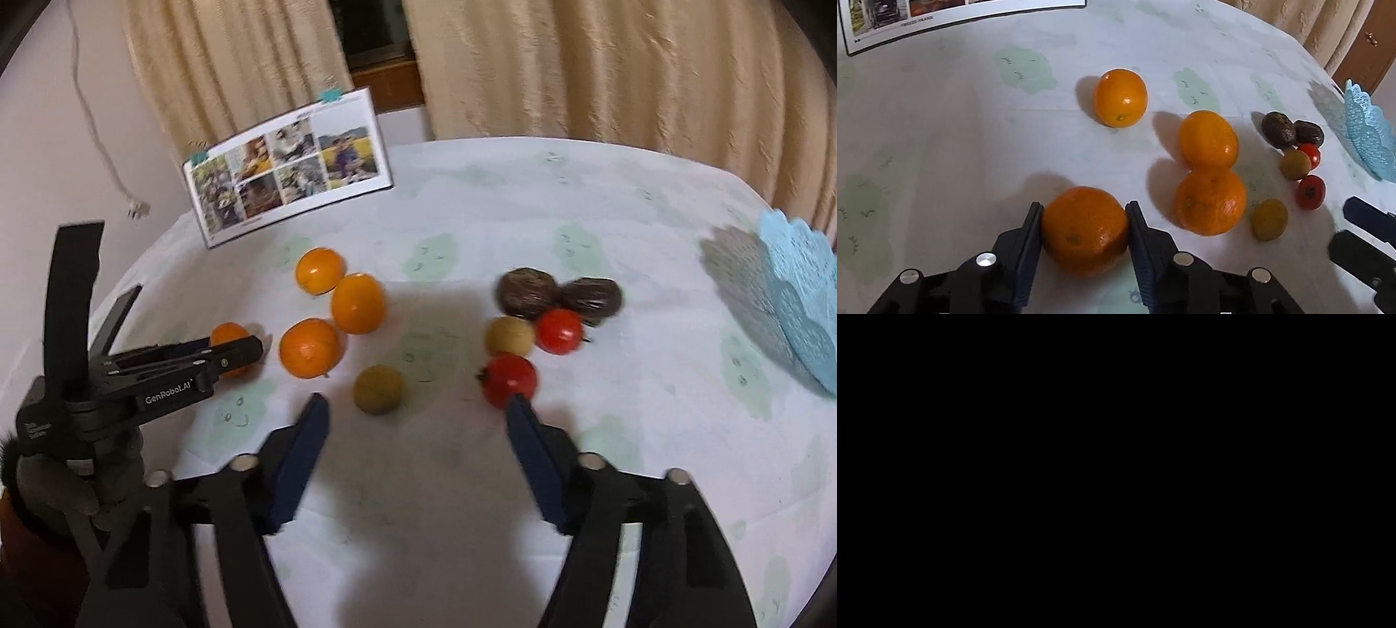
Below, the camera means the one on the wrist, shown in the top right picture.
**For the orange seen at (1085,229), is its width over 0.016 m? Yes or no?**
Yes

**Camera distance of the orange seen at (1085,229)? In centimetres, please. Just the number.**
9.8

